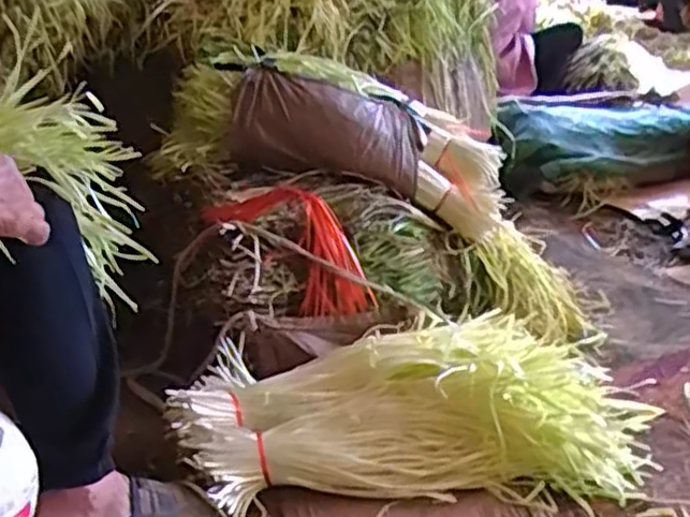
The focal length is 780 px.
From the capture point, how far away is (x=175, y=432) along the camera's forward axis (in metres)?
1.046

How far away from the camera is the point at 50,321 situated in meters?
0.872

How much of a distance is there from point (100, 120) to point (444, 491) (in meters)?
0.638

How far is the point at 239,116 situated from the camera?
1362mm

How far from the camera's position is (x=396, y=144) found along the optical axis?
138.5 cm

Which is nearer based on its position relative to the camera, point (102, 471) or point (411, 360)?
point (102, 471)

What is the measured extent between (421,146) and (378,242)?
0.232 meters

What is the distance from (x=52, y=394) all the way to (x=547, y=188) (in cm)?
158.1

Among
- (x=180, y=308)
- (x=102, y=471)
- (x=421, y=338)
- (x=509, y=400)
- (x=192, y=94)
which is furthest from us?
(x=192, y=94)

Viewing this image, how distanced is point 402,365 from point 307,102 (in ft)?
1.737

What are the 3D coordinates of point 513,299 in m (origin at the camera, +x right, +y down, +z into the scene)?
(0.292, 0.072, 1.388)

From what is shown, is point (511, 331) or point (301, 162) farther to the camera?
point (301, 162)

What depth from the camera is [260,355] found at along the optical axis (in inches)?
49.35

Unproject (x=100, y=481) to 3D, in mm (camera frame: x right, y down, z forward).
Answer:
(-283, 258, 880)

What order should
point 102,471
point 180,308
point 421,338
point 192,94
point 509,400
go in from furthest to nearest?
point 192,94 → point 180,308 → point 421,338 → point 509,400 → point 102,471

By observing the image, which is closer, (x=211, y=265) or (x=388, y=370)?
(x=388, y=370)

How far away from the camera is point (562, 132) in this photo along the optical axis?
2237 mm

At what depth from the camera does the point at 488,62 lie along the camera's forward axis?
2.070 m

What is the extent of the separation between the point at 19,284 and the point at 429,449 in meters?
0.555

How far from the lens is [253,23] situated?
1619 mm

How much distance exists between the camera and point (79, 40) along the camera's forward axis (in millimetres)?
1584

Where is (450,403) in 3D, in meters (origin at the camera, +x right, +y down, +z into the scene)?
(0.139, 0.193, 1.047)

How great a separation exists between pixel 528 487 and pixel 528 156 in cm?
130.4
